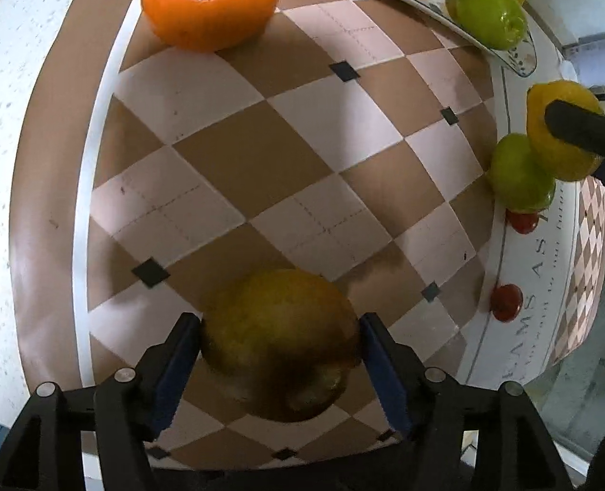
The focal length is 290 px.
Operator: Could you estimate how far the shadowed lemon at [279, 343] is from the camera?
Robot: 9.3 cm
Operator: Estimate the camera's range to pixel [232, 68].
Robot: 12.2 cm
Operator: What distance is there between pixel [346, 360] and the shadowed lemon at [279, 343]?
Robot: 2.7 cm
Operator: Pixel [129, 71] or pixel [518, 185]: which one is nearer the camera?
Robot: pixel [129, 71]
